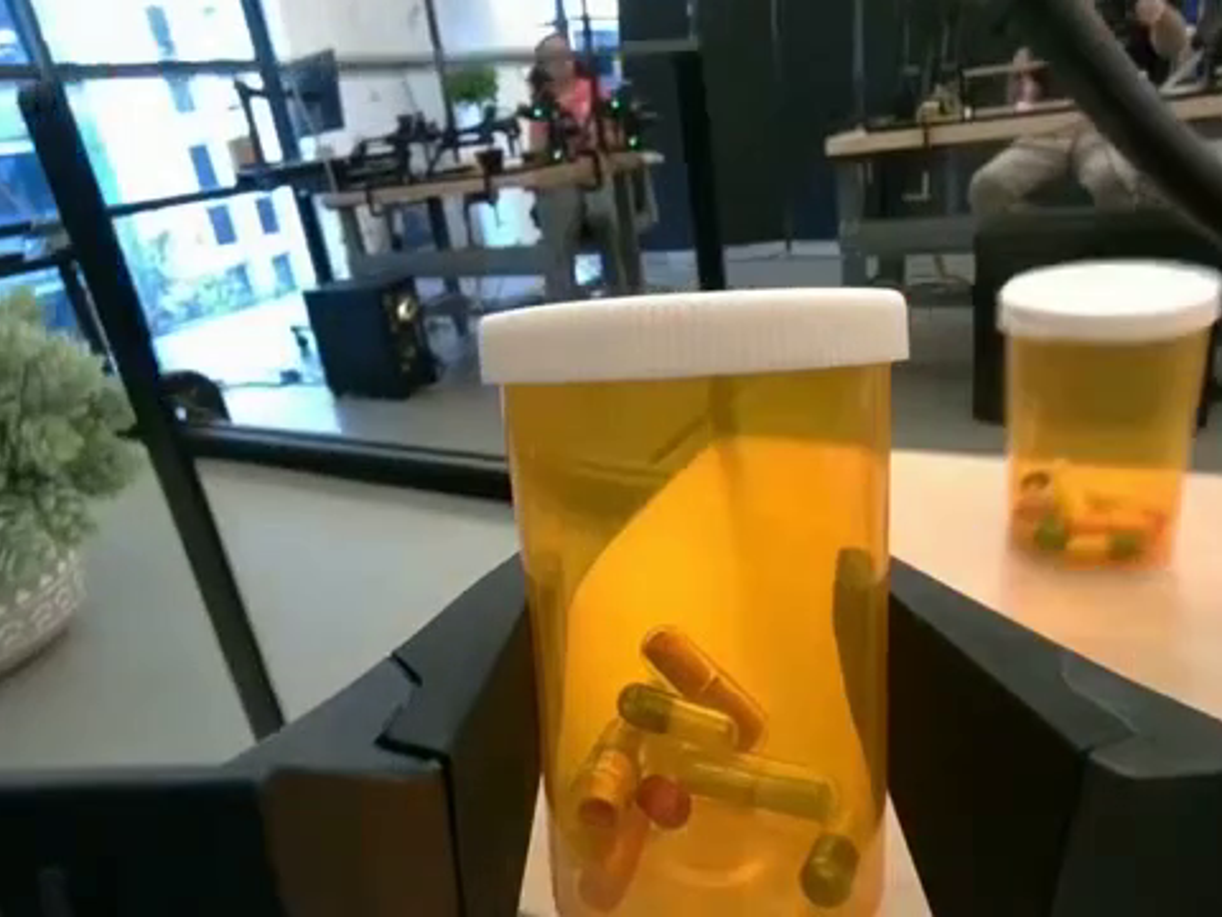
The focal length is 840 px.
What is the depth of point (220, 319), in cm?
388.8
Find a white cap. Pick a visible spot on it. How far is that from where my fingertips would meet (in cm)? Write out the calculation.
Where the fingertips would meet: pixel (718, 596), depth ≈ 10.9 cm
White cap: pixel (683, 334), depth ≈ 7.3 cm
Ahead = object depth - fingertip depth = 7.3 - 10.9 = -3.6 cm
Right of the fingertips ≈ -0.7 cm
Down from the fingertips ≈ -2.9 cm
Straight-line distance = √(ahead² + right² + down²) = √((-3.6)² + (-0.7)² + (-2.9)²) = 4.7 cm
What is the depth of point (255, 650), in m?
0.149
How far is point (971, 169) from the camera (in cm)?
260.9
